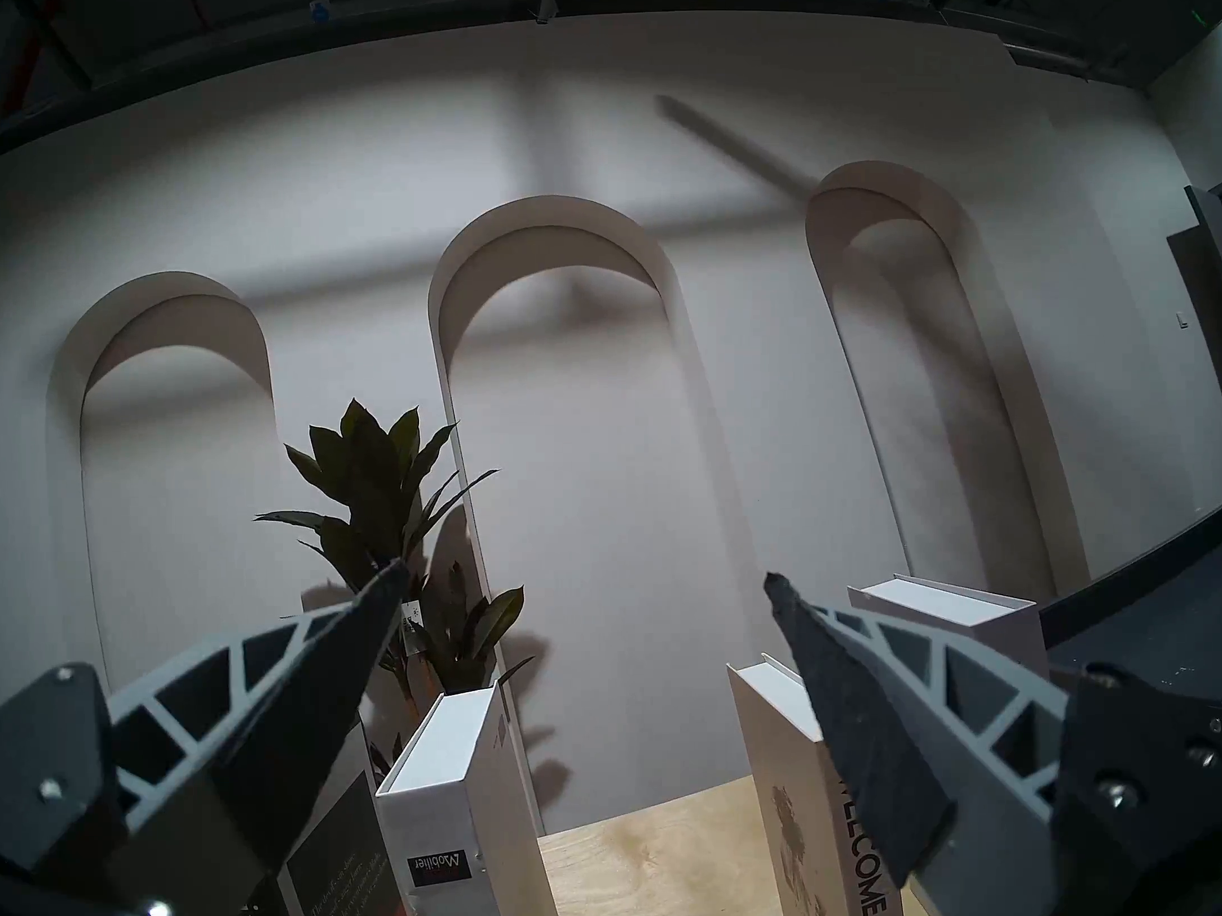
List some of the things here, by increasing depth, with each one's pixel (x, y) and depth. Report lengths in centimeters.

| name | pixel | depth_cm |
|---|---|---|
| green potted plant | [378, 474] | 125.4 |
| green potted plant | [458, 639] | 143.2 |

